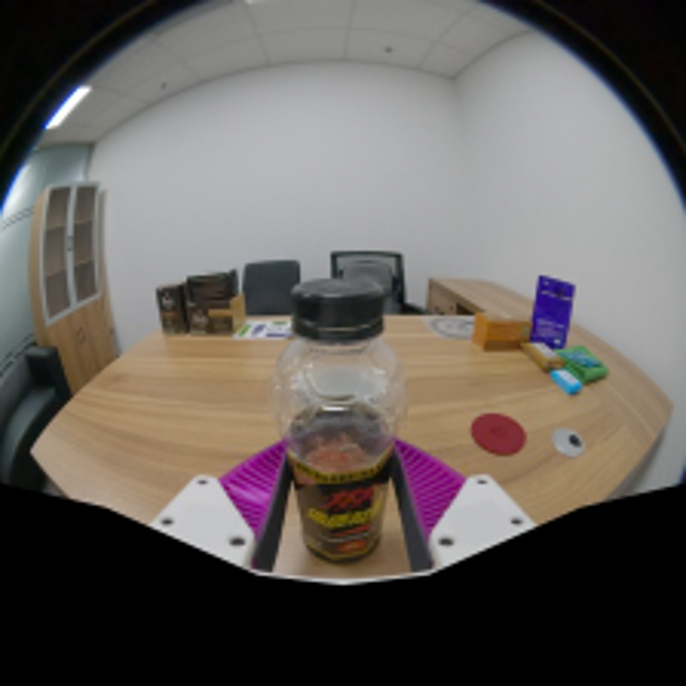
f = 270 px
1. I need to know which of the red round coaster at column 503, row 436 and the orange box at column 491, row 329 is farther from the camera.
The orange box
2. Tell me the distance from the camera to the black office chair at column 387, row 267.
55.3 in
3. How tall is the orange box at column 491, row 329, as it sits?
2.9 in
